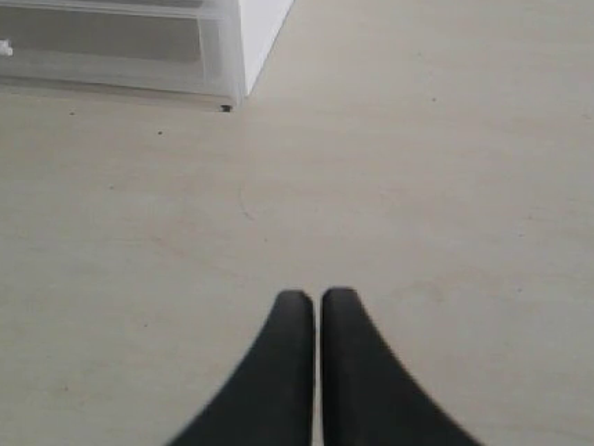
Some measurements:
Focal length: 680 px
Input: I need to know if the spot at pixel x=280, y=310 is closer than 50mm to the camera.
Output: no
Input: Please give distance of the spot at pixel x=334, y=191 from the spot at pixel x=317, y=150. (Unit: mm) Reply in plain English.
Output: The straight-line distance between the spot at pixel x=334, y=191 and the spot at pixel x=317, y=150 is 44mm.
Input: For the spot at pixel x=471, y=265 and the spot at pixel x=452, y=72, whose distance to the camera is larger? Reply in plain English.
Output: When the spot at pixel x=471, y=265 and the spot at pixel x=452, y=72 are compared by camera distance, the farther is the spot at pixel x=452, y=72.
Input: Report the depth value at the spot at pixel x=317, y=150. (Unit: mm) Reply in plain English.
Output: The spot at pixel x=317, y=150 lies at roughly 442mm from the camera.
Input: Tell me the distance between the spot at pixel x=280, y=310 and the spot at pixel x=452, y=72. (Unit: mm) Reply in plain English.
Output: The segment joining the spot at pixel x=280, y=310 and the spot at pixel x=452, y=72 has a length of 439mm.
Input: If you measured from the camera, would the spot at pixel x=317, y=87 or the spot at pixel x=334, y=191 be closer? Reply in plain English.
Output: Of the spot at pixel x=317, y=87 and the spot at pixel x=334, y=191, nearest the camera position is the spot at pixel x=334, y=191.
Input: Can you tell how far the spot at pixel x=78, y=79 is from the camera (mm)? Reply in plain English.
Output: The distance from the camera to the spot at pixel x=78, y=79 comes out to 503mm.
